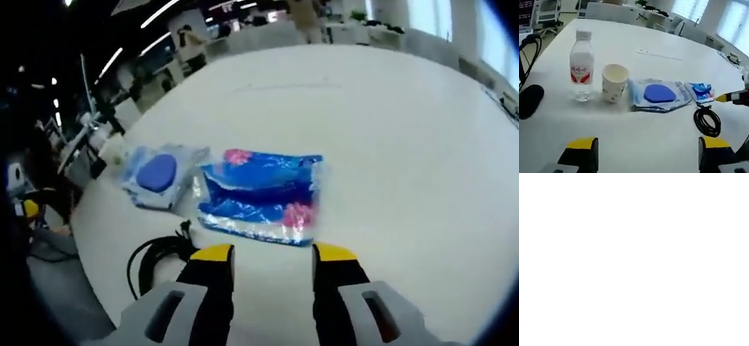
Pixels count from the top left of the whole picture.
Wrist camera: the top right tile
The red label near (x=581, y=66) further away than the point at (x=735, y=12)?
no
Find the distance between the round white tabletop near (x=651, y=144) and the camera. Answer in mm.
It's roughly 251 mm from the lens.
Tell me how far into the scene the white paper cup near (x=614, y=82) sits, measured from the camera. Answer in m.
The depth is 0.262 m.
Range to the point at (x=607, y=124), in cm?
Approximately 26.5 cm.
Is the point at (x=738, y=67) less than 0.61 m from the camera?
no
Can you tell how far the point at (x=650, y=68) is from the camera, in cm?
The point at (x=650, y=68) sits about 50.2 cm away.
